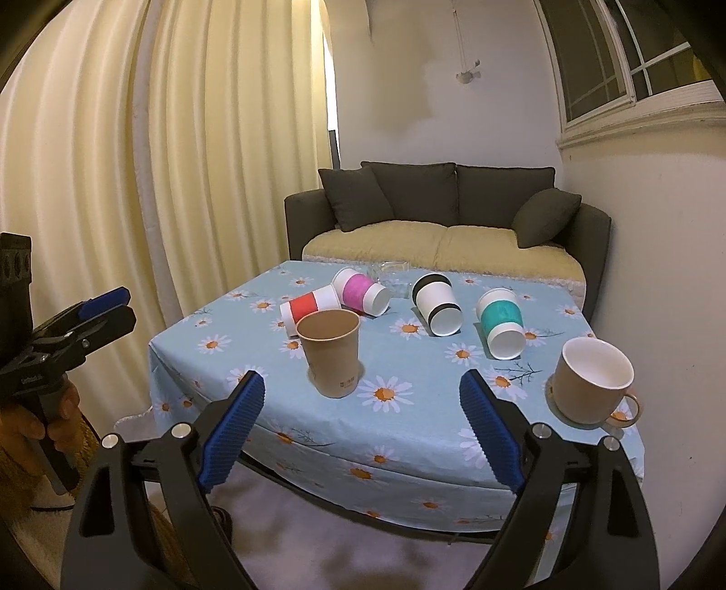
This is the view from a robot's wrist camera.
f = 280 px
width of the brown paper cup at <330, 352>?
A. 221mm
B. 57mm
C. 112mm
B
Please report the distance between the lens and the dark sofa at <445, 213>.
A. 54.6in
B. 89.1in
A
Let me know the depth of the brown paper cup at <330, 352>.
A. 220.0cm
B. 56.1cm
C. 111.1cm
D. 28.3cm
D
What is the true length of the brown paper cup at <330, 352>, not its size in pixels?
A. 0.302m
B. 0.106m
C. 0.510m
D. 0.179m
B
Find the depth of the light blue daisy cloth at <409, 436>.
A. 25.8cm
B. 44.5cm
A
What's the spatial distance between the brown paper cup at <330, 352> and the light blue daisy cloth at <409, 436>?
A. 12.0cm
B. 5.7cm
A
